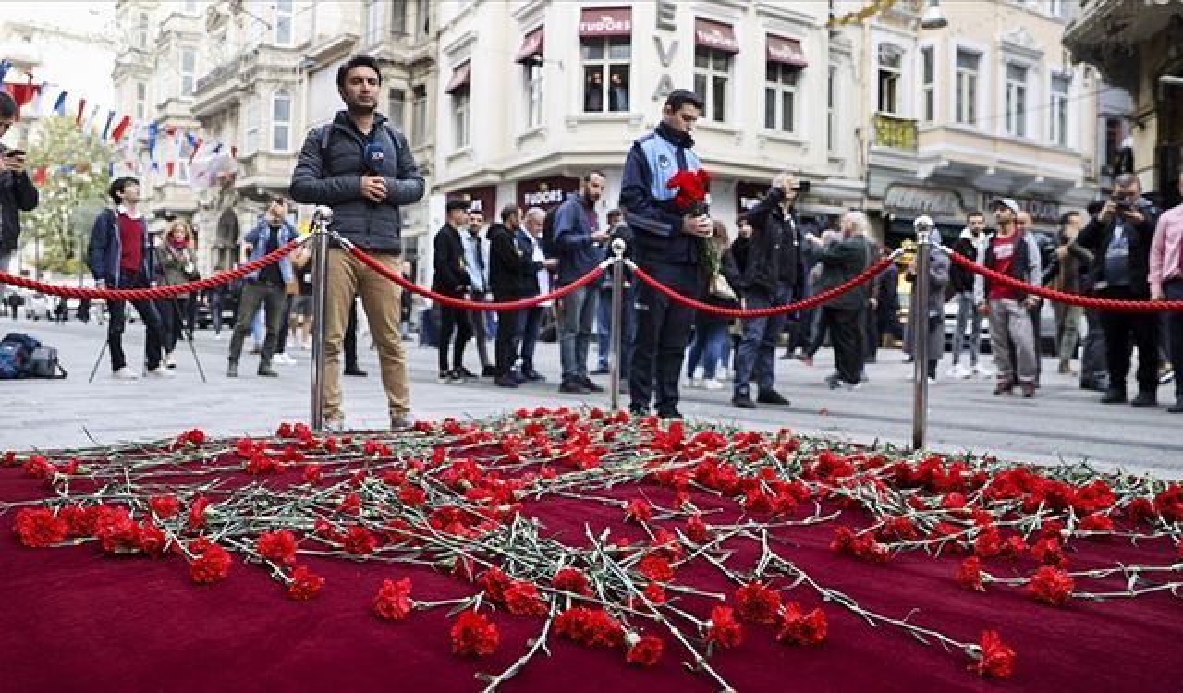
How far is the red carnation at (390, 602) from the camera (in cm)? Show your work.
Edge pixels: (392, 579), (392, 621)
Physical size ≈ 9.1 cm
Size in pixels = 621 - 579 = 42 px
Focal length ≈ 1070 px
Distance = focal length · physical size / size in pixels = 1070 · 9.1 / 42 = 231.8 cm
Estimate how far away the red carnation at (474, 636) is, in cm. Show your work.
Edge pixels: (449, 634), (500, 634)
Physical size ≈ 9.9 cm
Size in pixels = 500 - 449 = 51 px
Distance = focal length · physical size / size in pixels = 1070 · 9.9 / 51 = 207.7 cm
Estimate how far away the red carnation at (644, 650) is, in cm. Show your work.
Edge pixels: (626, 651), (664, 651)
Physical size ≈ 7.3 cm
Size in pixels = 664 - 626 = 38 px
Distance = focal length · physical size / size in pixels = 1070 · 7.3 / 38 = 205.6 cm
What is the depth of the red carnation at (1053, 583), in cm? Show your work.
Edge pixels: (1026, 586), (1075, 585)
Physical size ≈ 12.2 cm
Size in pixels = √((1075 - 1026)² + (586 - 585)²) = 49 px
Distance = focal length · physical size / size in pixels = 1070 · 12.2 / 49 = 266.4 cm
